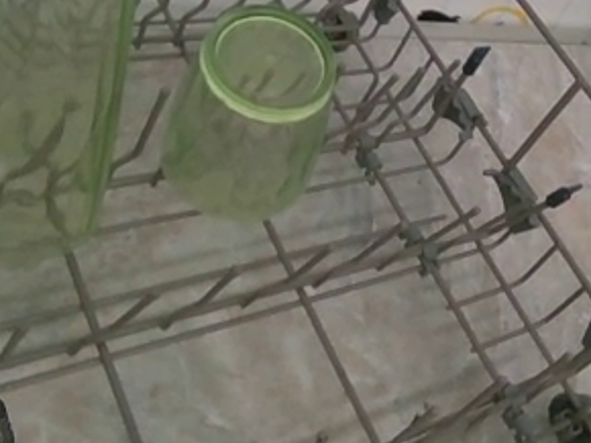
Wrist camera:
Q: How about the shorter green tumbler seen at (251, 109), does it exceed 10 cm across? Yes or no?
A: no
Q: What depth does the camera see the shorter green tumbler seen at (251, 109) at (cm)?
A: Somewhere near 35.7 cm.
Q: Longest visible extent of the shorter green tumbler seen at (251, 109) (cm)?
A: Around 10.8 cm long.
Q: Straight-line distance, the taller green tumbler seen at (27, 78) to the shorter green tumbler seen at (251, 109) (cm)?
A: I get 9.3 cm.
